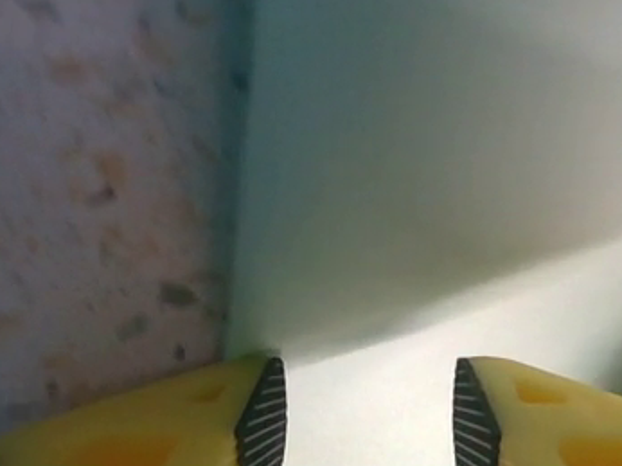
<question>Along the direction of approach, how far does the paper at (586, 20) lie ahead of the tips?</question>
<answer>4.0 centimetres</answer>
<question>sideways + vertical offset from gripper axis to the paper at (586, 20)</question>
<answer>3.4 centimetres to the right, 3.8 centimetres up</answer>
